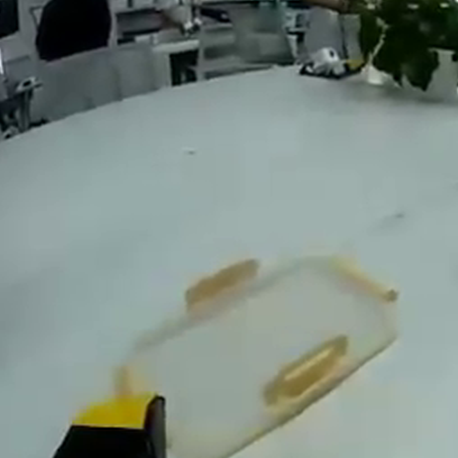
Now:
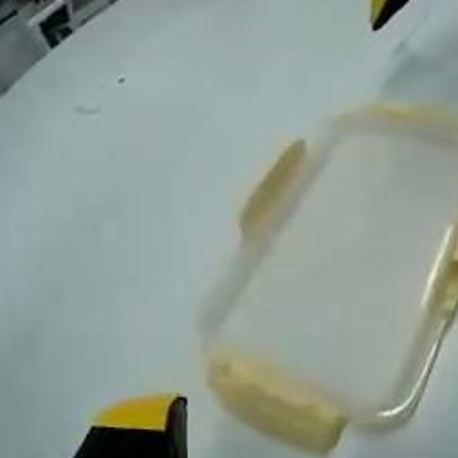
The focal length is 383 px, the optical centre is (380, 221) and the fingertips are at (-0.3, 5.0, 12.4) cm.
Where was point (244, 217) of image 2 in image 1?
[189, 294]
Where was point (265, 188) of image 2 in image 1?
[215, 281]
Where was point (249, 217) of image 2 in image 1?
[195, 295]
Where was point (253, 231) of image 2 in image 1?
[193, 306]
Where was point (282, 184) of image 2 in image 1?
[228, 284]
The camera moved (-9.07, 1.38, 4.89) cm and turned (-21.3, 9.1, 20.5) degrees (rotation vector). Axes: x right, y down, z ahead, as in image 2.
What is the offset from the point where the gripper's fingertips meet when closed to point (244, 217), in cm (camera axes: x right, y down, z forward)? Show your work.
Match in image 1: (189, 294)
Lens distortion: too large to triangulate
Depth by eye ≈ 17.2 cm
Right of the camera ≈ -6.4 cm
Down from the camera ≈ -0.2 cm
Offset = (right, down, depth) − fingertips = (-6.4, -0.2, 17.2) − (-0.3, 5.0, 12.4) = (-6.1, -5.2, 4.8) cm
If I closed now, would that point be between the fingertips? no
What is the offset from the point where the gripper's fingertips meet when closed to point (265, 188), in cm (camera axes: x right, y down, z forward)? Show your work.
Match in image 1: (215, 281)
Lens distortion: too large to triangulate
Depth by eye ≈ 18.2 cm
Right of the camera = (x − centre x) × depth / focal length = (265 − 380) × 18.2 / 383 = -5.5 cm
Down from the camera = (y − centre y) × depth / focal length = (188 − 221) × 18.2 / 383 = -1.6 cm
Offset = (right, down, depth) − fingertips = (-5.5, -1.6, 18.2) − (-0.3, 5.0, 12.4) = (-5.2, -6.6, 5.8) cm
If I closed now, would that point be between the fingertips? no
